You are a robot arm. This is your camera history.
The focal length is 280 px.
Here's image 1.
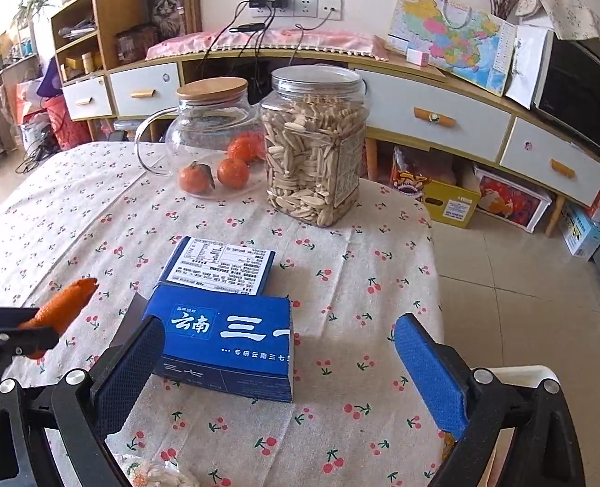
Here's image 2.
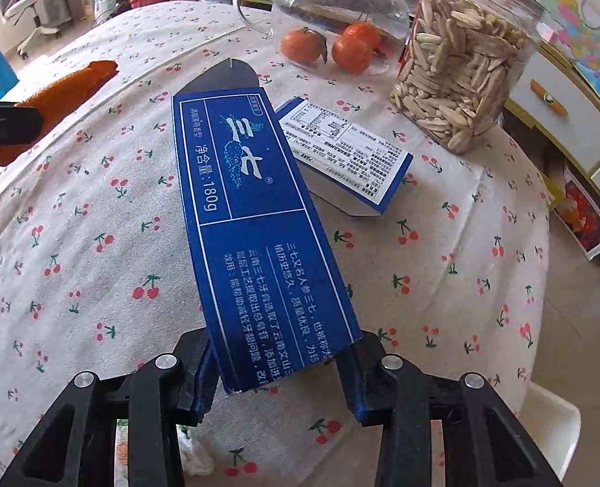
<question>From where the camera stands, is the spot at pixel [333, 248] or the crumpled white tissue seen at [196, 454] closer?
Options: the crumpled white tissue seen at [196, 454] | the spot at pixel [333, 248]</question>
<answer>the crumpled white tissue seen at [196, 454]</answer>
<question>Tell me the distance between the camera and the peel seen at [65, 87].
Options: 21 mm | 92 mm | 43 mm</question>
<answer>92 mm</answer>
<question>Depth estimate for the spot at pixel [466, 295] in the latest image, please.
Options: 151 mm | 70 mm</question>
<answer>151 mm</answer>
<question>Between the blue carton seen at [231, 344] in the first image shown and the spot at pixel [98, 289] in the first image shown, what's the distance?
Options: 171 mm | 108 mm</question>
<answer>171 mm</answer>
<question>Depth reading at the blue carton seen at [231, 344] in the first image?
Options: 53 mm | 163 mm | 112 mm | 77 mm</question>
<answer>163 mm</answer>
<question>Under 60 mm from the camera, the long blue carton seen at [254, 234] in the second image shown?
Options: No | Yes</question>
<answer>No</answer>
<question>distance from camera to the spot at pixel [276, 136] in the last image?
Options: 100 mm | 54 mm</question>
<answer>100 mm</answer>
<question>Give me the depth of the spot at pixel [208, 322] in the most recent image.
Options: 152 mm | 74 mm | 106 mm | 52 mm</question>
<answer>74 mm</answer>
